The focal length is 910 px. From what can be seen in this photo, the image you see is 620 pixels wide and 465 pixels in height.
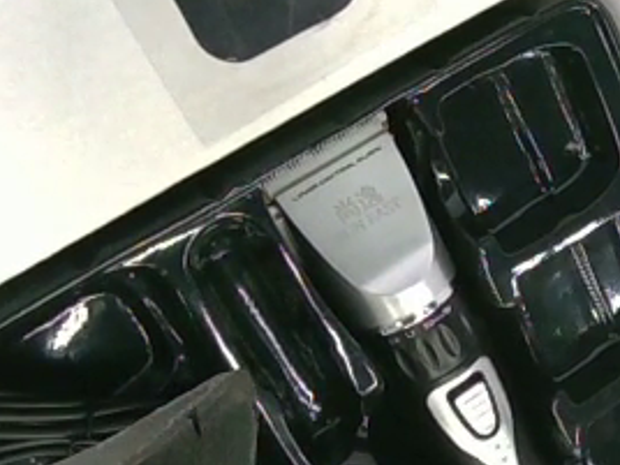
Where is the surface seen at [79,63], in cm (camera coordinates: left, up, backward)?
(5.0, 3.7, -21.8)

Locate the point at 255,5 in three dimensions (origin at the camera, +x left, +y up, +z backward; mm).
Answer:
(12, 54, -227)

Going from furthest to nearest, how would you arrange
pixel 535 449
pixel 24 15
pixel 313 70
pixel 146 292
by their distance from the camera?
pixel 535 449
pixel 146 292
pixel 313 70
pixel 24 15

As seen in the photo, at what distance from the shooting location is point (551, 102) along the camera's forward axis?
0.903 feet

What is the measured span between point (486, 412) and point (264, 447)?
0.228 feet

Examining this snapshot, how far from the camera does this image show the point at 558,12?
0.848ft

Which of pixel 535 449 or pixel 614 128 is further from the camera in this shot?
pixel 535 449

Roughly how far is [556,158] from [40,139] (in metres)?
0.151

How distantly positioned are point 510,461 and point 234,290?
0.107 meters

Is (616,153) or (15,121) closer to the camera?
(15,121)

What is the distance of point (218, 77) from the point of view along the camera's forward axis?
0.746ft

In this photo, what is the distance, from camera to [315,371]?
26.6 cm

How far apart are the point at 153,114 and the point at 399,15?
2.63 inches

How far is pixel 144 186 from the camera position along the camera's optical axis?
22.6cm

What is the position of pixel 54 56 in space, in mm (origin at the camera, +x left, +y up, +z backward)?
(55, 38, -216)

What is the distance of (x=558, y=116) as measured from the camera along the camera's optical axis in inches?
10.92

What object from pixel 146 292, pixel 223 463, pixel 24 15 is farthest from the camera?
pixel 146 292

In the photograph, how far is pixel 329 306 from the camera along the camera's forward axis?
10.40 inches

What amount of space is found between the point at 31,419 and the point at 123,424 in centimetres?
2.4

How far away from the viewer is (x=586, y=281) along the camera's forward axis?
288 millimetres

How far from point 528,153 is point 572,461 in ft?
0.352

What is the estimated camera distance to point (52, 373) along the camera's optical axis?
0.271 metres

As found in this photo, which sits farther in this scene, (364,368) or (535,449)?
(535,449)
